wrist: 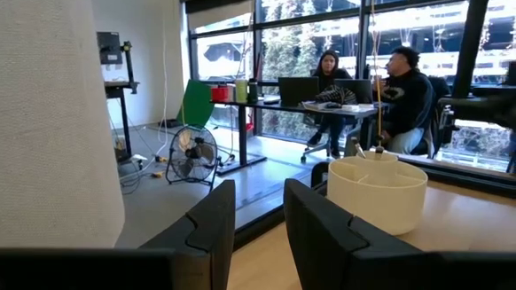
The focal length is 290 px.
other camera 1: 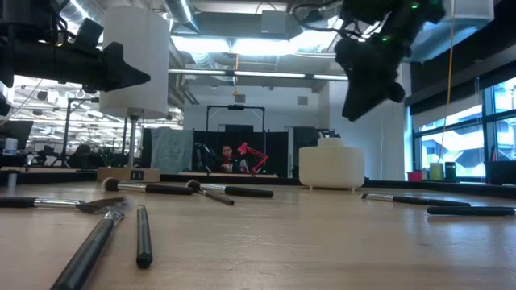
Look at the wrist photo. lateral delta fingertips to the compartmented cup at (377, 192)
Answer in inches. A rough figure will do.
8in right

